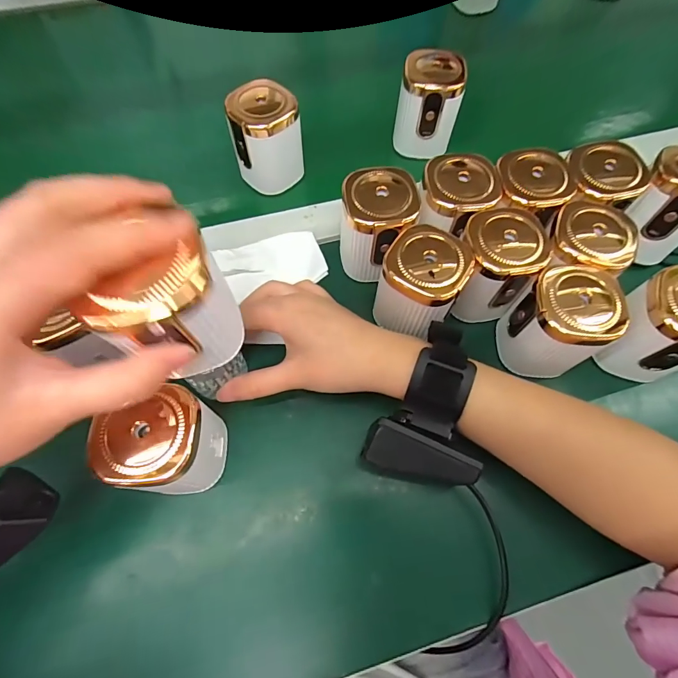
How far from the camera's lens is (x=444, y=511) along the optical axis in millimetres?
256

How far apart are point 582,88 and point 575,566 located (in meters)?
1.154

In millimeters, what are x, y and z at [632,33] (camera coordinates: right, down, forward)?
(649, -676, 866)

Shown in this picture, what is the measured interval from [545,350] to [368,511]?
0.516ft

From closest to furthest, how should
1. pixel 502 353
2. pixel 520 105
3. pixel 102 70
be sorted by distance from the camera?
pixel 502 353
pixel 102 70
pixel 520 105

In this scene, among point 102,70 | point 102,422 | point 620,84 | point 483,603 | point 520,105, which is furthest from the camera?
point 520,105

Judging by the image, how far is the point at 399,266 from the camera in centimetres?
25.1

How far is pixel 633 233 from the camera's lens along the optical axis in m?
0.264

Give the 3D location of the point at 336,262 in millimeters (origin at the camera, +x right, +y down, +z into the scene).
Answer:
(-2, -65, 332)

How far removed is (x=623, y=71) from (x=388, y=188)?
3.366 feet

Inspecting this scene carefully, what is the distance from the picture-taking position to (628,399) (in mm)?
292

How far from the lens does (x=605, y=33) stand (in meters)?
0.893

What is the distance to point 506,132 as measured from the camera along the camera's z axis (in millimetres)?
1185

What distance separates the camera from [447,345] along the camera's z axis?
0.802ft

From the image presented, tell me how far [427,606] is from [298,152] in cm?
36.6

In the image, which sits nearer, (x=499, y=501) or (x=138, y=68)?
(x=499, y=501)

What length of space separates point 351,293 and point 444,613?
23.2 cm

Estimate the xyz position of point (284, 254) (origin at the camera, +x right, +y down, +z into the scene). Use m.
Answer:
(-0.047, -0.072, 0.334)

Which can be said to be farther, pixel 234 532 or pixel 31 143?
pixel 31 143

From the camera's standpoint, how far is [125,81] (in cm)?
64.8

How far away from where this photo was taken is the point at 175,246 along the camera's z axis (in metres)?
0.148

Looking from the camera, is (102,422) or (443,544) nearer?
(102,422)

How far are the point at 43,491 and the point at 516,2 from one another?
4.441ft
